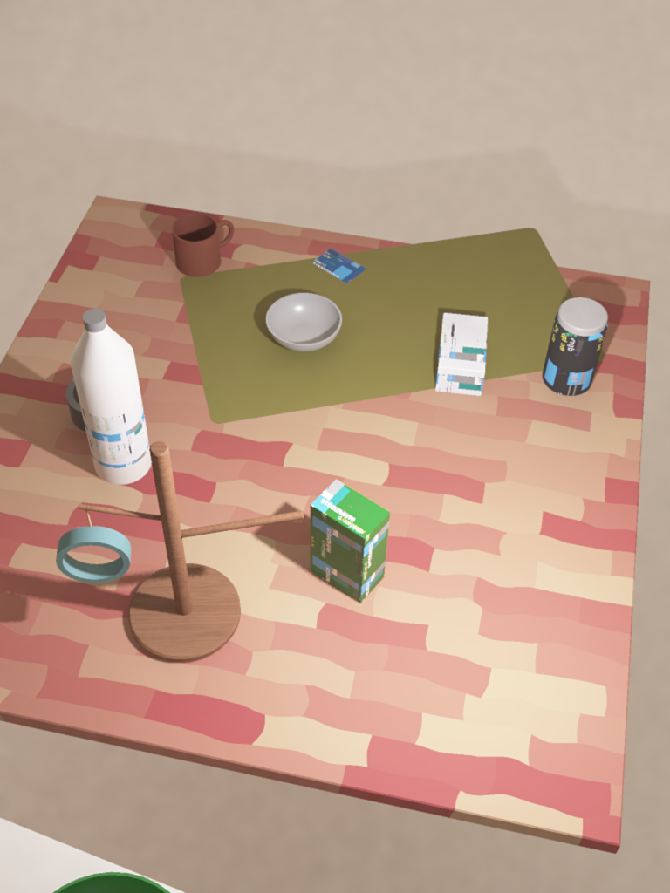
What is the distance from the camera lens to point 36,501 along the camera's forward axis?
1.701m

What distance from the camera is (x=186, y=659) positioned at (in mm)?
1523

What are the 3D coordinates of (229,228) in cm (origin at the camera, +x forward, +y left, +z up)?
(204.5, 19.1, 39.8)

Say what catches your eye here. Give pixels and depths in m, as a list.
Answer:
- box [348, 540]: 1.503 m

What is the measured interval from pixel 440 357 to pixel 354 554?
0.454 m

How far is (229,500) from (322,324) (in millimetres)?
404

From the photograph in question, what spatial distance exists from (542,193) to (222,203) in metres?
1.035

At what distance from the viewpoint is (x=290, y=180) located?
3.676 metres

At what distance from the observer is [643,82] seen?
4087 millimetres

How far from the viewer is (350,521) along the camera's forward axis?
1491mm

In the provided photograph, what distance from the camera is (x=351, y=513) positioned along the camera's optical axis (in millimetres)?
1500

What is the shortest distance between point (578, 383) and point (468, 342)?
19.1 cm

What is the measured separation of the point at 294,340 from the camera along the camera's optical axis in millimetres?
1928

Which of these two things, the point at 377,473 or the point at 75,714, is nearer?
the point at 75,714

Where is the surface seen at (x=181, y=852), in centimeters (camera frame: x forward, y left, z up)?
(225.4, 30.7, -81.4)

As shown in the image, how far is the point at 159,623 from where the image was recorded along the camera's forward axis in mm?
1552

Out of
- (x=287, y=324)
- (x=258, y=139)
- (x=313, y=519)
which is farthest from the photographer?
(x=258, y=139)

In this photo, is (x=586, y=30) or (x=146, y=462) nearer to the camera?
(x=146, y=462)
